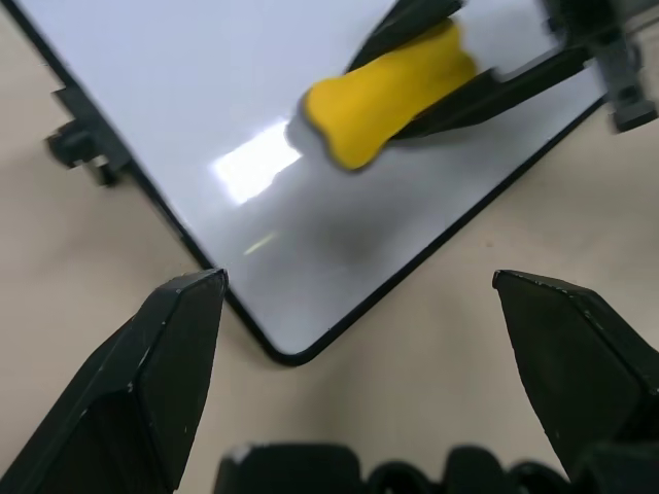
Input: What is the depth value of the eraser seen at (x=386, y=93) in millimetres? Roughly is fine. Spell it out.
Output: one hundred fifty-eight millimetres
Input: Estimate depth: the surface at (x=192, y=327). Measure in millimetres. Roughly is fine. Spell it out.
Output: eighty millimetres
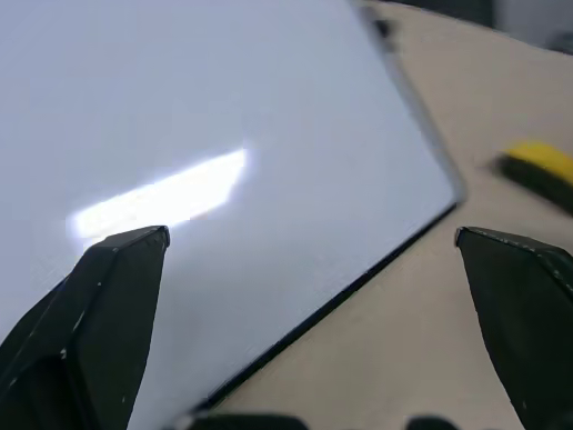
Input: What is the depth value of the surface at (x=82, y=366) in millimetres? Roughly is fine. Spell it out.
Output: sixty-two millimetres
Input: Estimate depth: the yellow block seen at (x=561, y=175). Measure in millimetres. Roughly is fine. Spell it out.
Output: two hundred ninety-eight millimetres
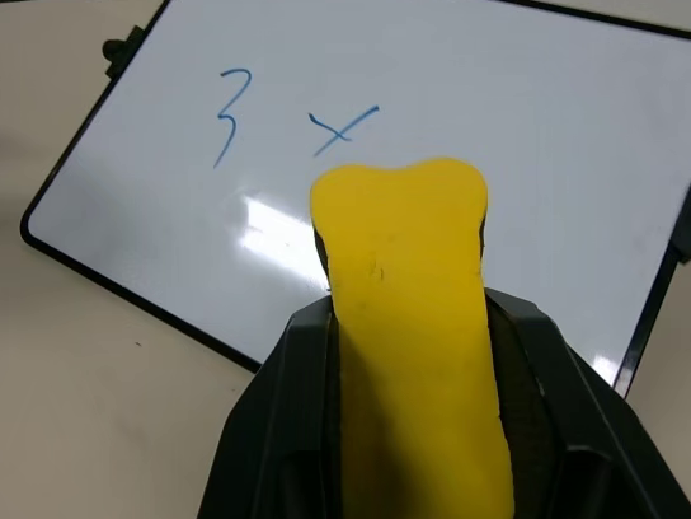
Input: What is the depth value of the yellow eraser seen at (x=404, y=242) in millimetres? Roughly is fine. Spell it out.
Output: ninety-two millimetres
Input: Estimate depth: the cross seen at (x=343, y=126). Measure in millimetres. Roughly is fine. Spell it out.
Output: two hundred thirty-one millimetres
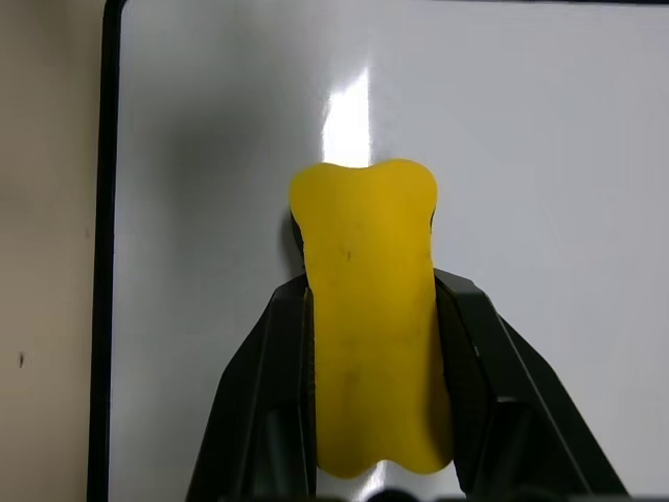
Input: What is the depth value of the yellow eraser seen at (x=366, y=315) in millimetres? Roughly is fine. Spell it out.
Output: eighty-four millimetres
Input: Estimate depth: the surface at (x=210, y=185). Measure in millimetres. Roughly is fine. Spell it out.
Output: one hundred fifteen millimetres
